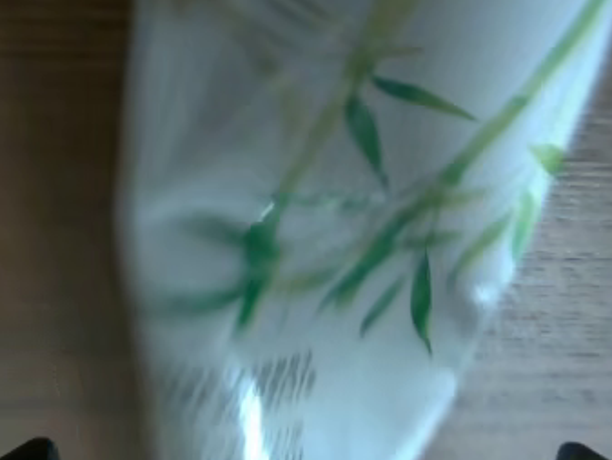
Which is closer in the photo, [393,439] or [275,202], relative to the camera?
[275,202]

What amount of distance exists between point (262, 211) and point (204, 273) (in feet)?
0.065

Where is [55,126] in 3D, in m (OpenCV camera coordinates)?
(-0.046, -0.019, 0.108)

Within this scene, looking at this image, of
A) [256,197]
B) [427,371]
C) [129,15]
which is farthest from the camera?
[427,371]

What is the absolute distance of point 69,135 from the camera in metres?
0.109

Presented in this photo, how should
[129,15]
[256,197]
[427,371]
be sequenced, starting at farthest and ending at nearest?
[427,371] → [256,197] → [129,15]

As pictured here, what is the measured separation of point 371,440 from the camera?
16.5 centimetres

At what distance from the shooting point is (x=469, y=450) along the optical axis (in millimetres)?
172

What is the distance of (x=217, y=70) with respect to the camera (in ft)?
0.348

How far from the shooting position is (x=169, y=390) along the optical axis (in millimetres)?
146

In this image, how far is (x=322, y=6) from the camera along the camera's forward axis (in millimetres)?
102

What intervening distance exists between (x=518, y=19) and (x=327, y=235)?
0.055 m

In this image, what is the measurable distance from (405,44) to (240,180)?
0.040m

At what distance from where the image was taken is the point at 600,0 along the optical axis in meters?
0.106

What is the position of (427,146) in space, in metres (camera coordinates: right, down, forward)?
(0.024, -0.016, 0.118)

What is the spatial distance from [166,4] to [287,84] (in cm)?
2.5

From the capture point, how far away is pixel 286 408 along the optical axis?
0.505ft

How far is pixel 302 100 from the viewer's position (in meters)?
0.111

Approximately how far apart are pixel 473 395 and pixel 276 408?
2.11 inches

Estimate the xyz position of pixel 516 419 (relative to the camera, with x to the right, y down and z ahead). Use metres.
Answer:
(0.060, 0.054, 0.166)

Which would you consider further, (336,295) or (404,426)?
(404,426)

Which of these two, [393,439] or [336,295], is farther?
[393,439]

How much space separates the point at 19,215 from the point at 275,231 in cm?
5.1
